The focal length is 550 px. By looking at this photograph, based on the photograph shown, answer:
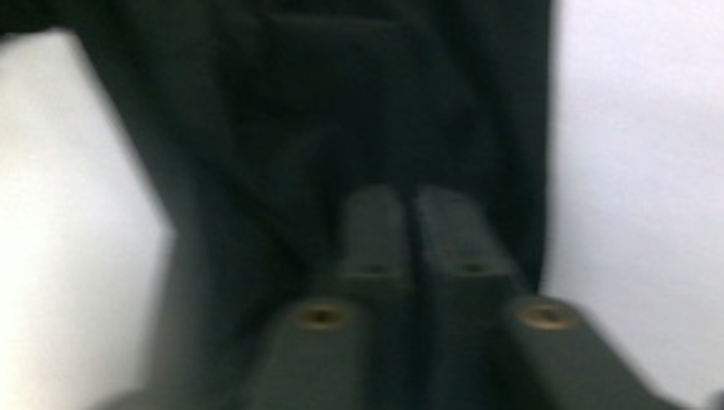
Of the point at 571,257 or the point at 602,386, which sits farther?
the point at 571,257

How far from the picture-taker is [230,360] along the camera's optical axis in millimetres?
124

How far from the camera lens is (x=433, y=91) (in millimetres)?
165

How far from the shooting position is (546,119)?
16.3cm

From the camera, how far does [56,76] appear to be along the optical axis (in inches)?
7.47

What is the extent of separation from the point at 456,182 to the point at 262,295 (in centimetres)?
6.2

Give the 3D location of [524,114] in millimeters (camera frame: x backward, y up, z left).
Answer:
(-163, 27, -48)

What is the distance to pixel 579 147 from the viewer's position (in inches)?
6.20

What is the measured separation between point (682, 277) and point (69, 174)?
0.583ft

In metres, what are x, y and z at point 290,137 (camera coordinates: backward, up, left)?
(-0.164, 0.020, 0.022)

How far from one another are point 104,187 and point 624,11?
0.176 meters

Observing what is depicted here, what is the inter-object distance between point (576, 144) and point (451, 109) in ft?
0.123

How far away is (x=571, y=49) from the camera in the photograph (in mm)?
174

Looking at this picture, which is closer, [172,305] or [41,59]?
[172,305]

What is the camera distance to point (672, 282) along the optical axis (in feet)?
0.453

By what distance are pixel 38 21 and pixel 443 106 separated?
156 mm

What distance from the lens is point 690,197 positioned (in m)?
0.148

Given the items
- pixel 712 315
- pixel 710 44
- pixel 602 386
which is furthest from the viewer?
pixel 710 44

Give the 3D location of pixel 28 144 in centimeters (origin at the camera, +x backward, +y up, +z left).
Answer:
(-17.7, 2.0, 10.9)

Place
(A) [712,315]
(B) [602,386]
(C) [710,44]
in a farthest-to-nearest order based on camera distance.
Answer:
(C) [710,44] → (A) [712,315] → (B) [602,386]

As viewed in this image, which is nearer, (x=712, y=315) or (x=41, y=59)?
(x=712, y=315)

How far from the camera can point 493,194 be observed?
15.1 centimetres
